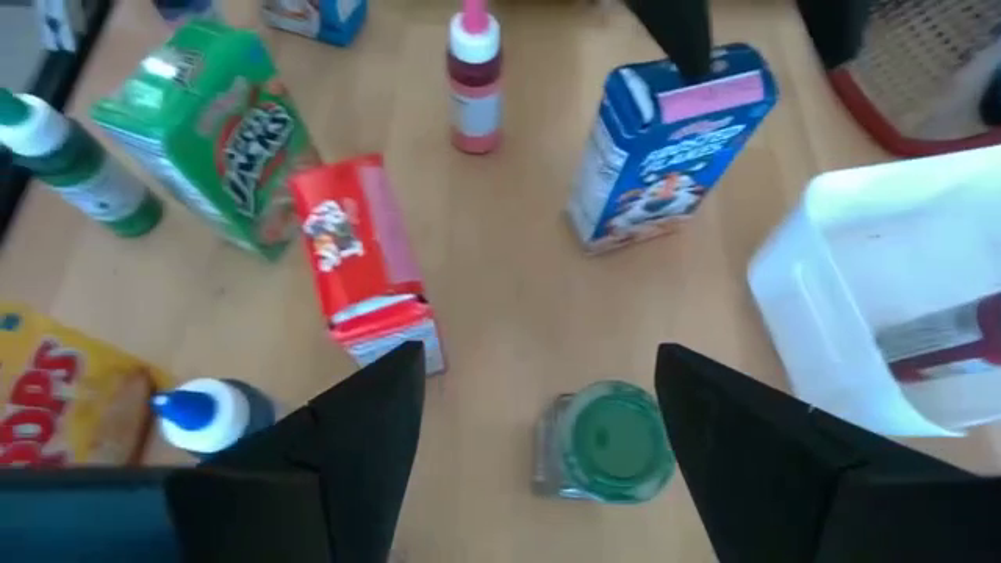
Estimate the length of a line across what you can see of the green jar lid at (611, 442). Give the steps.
Actual span ≈ 4.4 cm
Edges: (593, 383), (631, 503)
Span in pixels = √((631 − 593)² + (503 − 383)²) = 126 px
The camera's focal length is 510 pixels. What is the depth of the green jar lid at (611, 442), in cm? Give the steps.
Distance = focal length × actual span / span in pixels = 510 × 4.4 / 126 = 17.8 cm
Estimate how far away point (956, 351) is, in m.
0.261
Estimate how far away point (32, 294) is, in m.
0.312
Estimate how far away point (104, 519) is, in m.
0.034
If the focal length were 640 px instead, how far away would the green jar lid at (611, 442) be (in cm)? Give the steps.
Distance = focal length × actual span / span in pixels = 640 × 4.4 / 126 = 22.3 cm
